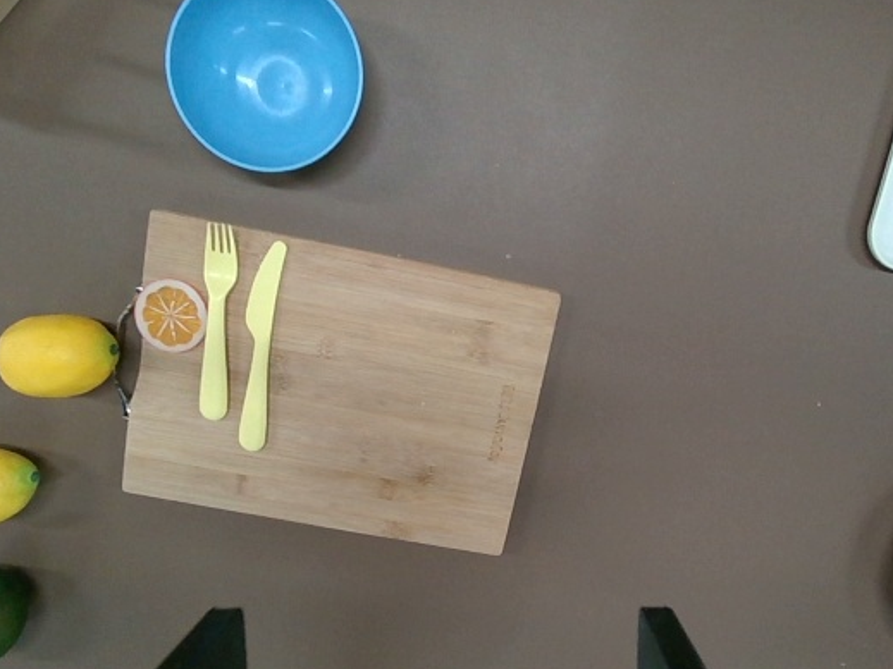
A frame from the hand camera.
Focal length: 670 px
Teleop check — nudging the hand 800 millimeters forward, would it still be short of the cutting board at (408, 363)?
No
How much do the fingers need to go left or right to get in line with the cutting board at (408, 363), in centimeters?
Left 5.4 centimeters
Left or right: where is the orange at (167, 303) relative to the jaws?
Left
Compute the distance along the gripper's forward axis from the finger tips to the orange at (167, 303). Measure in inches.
14.5 inches
